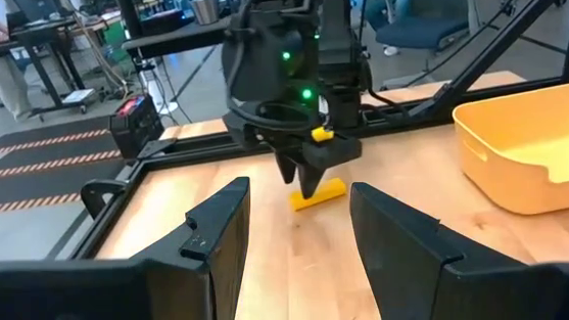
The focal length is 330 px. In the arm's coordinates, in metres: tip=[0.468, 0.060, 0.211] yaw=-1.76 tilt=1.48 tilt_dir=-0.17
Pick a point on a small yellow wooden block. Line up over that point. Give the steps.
Small yellow wooden block: at (331, 190)
Spot straight below the gripper: below the image
Error right in the image ≈ 0.017 m
Error up in the image ≈ 0.271 m
Image right, in the arm's axes = (cos(yaw), sin(yaw)) = (cos(-1.76), sin(-1.76)) = (-0.188, -0.982)
Image up, in the arm's axes = (-sin(yaw), cos(yaw)) = (0.982, -0.188)
Move = error right × image right + error up × image up = 0.017 × (-0.188, -0.982) + 0.271 × (0.982, -0.188) = (0.263, -0.068) m
Target = tip + move = (0.468, 0.060) + (0.263, -0.068) = (0.731, -0.008) m
Length of the move = √(0.263² + (-0.068)²) = 0.272 m
Lined up already (within 0.02 m)? 0.272 ≥ 0.02, so no
